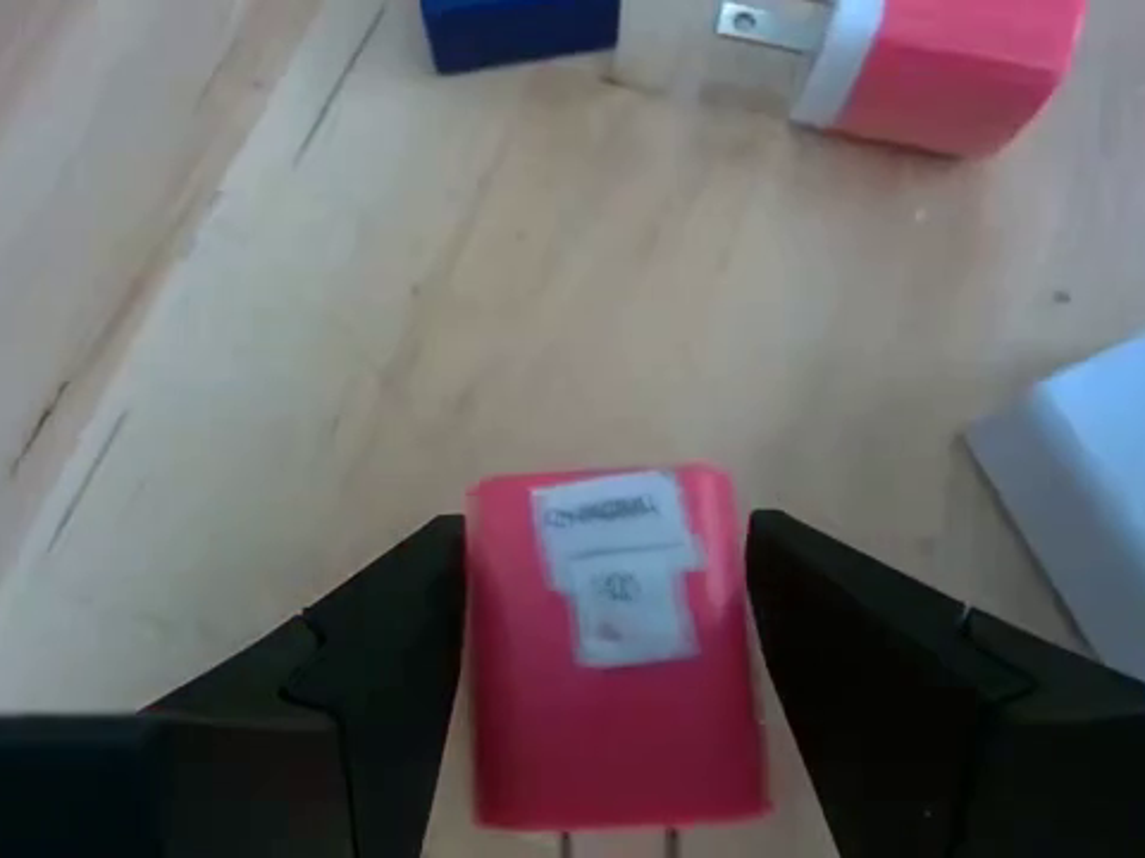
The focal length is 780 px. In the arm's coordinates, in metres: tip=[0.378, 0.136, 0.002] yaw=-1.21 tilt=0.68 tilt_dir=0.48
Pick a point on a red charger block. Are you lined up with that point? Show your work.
Red charger block: pixel (616, 742)
Going straight down, the gripper lands at: (629, 560)
Error right in the image ≈ -0.002 m
Error up in the image ≈ -0.022 m
Image right, in the arm's axes = (cos(yaw), sin(yaw)) = (cos(-1.21), sin(-1.21)) = (0.353, -0.936)
Image up, in the arm's axes = (-sin(yaw), cos(yaw)) = (0.936, 0.353)
Move = error right × image right + error up × image up = -0.002 × (0.353, -0.936) + (-0.022) × (0.936, 0.353) = (-0.021, -0.006) m
New position = tip + move = (0.378, 0.136) + (-0.021, -0.006) = (0.357, 0.130) m
Distance to move = √((-0.021)² + (-0.006)²) = 0.022 m
Lined up (within 0.02 m)? 0.022 ≥ 0.02, so no
